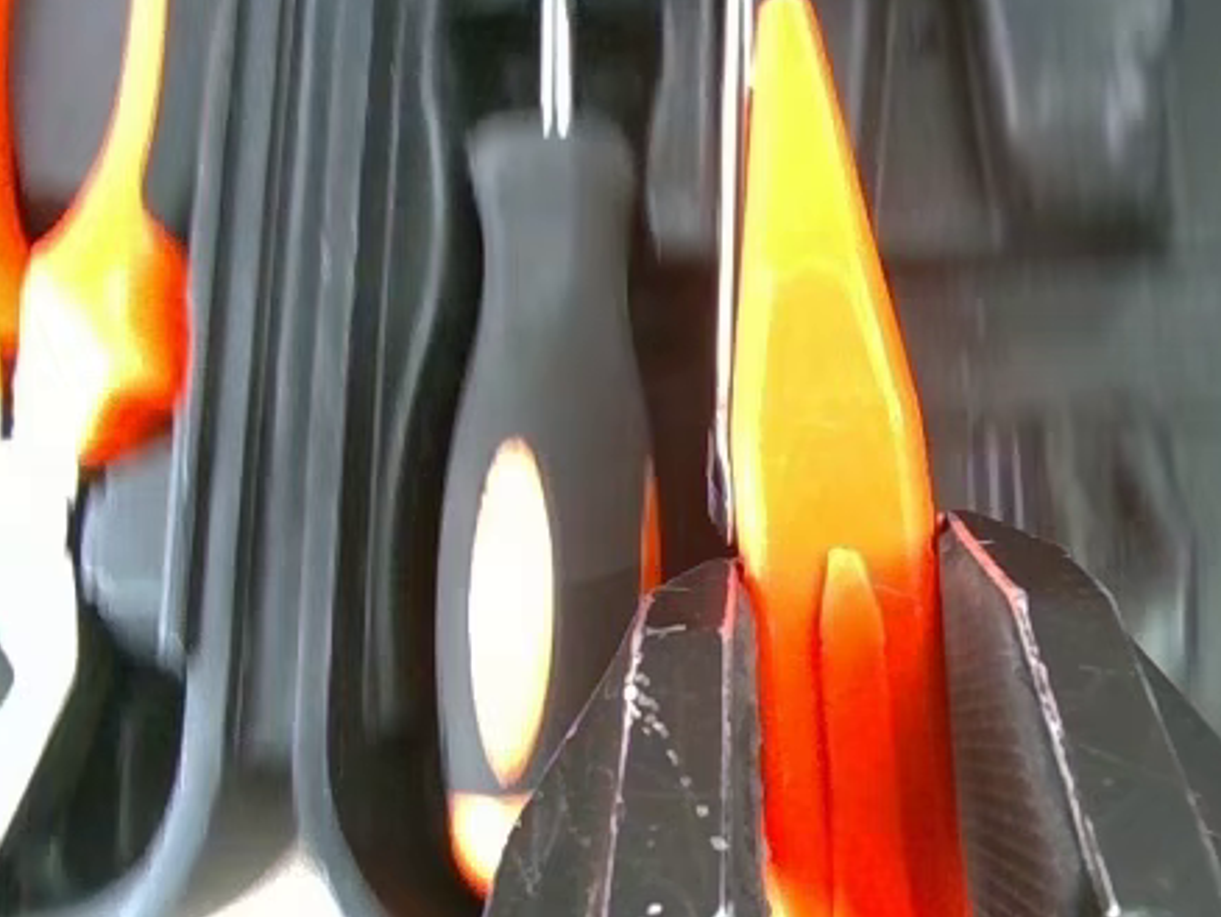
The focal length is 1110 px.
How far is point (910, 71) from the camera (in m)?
0.120
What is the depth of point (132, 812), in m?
0.125
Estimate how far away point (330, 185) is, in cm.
12.0
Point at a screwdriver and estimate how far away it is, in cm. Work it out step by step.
Location: (550, 464)
Opposite edges: (468, 368), (638, 379)
Span in the image = sqrt((638 - 468)^2 + (379 - 368)^2) = 170 px
Real span ≈ 1.8 cm
Distance = focal length * real span / span in the image = 1110 * 1.8 / 170 = 11.8 cm
